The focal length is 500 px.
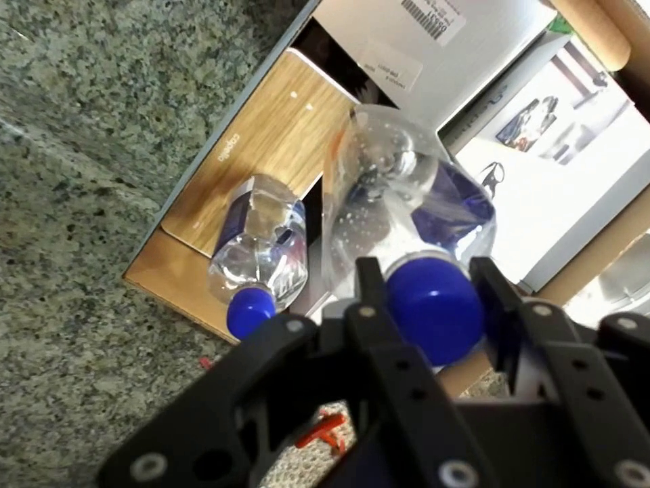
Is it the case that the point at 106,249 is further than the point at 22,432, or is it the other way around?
the point at 22,432

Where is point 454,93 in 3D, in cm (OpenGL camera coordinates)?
(10.5, 12.1, -39.8)

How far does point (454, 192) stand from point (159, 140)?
48.8 cm

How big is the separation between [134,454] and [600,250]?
45.0 cm

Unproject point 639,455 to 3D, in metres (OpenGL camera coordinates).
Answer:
(0.046, -0.031, -0.071)

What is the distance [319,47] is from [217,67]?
17.1 centimetres

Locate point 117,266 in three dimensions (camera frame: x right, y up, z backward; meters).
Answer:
(-0.223, -0.024, -0.540)

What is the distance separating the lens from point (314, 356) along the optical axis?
0.384 feet

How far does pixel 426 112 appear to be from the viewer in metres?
0.41

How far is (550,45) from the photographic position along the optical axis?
1.251 ft

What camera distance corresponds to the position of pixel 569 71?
378mm

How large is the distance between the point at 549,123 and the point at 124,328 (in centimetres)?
48.7

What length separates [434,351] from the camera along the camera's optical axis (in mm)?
147

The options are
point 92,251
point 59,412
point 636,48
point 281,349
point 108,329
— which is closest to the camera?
point 281,349

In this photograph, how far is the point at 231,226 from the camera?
366 millimetres

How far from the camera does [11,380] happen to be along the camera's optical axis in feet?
1.95

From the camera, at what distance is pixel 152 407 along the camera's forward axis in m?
0.63

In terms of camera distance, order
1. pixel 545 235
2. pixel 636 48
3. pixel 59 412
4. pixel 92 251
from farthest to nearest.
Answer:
pixel 59 412 → pixel 92 251 → pixel 545 235 → pixel 636 48

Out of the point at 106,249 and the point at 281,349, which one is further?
the point at 106,249

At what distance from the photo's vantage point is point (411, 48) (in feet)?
1.30

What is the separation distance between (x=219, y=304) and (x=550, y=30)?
1.152 feet

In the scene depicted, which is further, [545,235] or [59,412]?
[59,412]

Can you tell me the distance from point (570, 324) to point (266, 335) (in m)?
0.07
